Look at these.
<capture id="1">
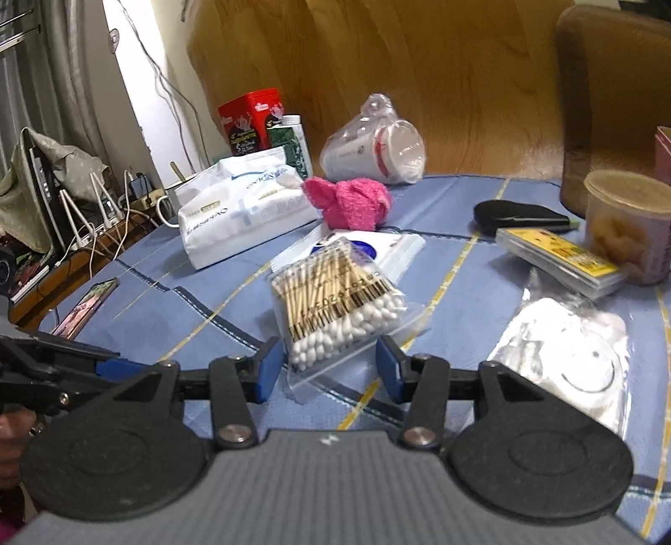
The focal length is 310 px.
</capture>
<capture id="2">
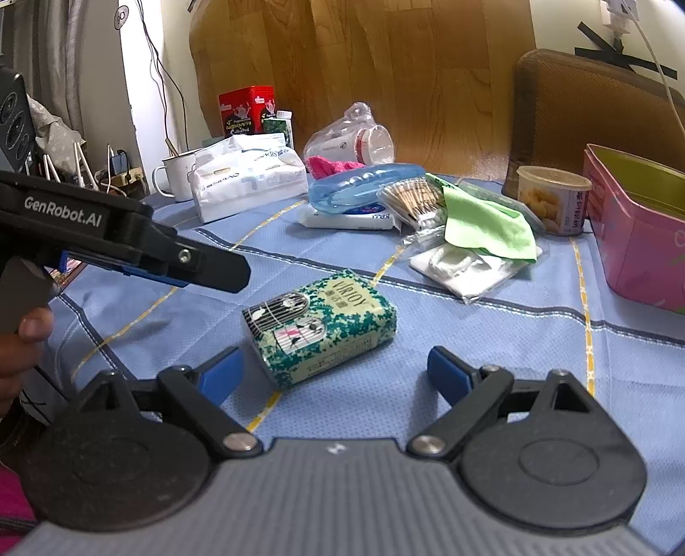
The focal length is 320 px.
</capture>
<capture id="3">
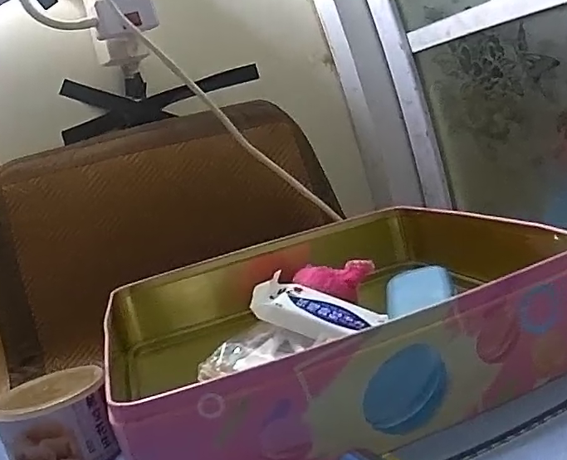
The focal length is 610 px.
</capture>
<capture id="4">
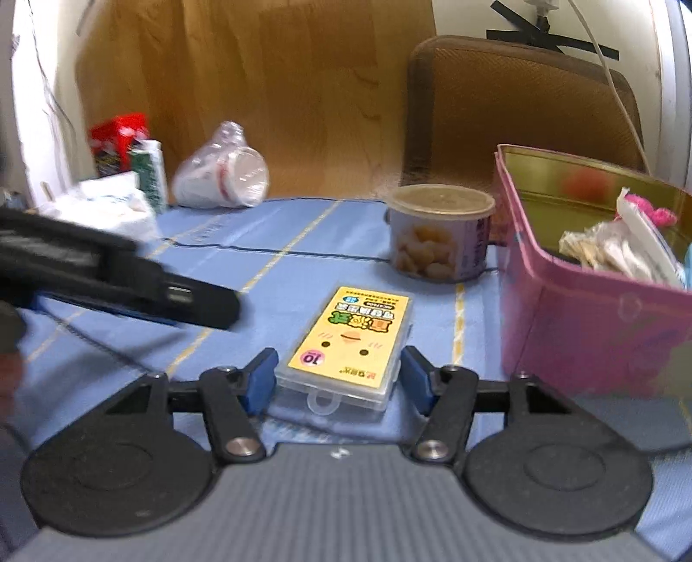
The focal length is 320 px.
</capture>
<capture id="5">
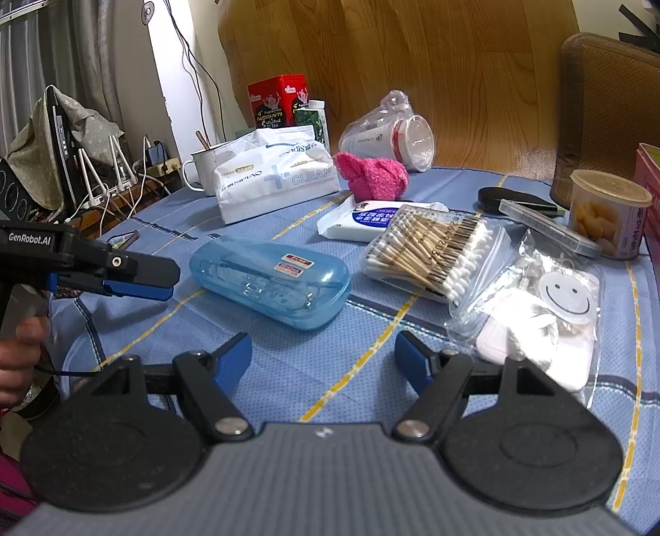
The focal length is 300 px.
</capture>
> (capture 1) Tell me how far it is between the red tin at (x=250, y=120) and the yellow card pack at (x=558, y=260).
roughly 0.477 meters
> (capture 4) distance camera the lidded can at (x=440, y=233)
The depth is 0.210 meters.
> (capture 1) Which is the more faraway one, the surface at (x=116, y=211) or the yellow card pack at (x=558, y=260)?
That would be the surface at (x=116, y=211).
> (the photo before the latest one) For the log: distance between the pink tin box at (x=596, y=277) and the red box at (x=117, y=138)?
Close to 0.613 meters.
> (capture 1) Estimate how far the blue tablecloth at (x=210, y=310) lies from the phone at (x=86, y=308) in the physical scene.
0.264 meters or so.
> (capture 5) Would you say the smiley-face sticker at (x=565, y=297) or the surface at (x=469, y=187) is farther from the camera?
The surface at (x=469, y=187), I'd say.
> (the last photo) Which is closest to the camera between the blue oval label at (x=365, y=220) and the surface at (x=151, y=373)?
It looks like the surface at (x=151, y=373) is nearer.
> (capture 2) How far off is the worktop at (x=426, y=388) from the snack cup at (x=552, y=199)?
I get 0.232 meters.
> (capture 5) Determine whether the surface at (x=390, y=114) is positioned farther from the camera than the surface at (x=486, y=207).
yep
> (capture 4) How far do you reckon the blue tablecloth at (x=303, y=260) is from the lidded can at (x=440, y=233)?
0.119 meters or so.
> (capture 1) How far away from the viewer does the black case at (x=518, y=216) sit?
0.217 meters from the camera.
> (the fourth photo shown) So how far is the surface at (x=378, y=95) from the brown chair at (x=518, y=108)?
Straight line: 0.200 meters.
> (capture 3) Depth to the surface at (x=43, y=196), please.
The depth is 0.584 meters.
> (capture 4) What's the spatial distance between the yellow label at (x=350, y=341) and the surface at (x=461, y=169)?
My estimate is 0.348 meters.
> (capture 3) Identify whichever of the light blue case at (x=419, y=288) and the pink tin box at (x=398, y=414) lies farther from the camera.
The light blue case.
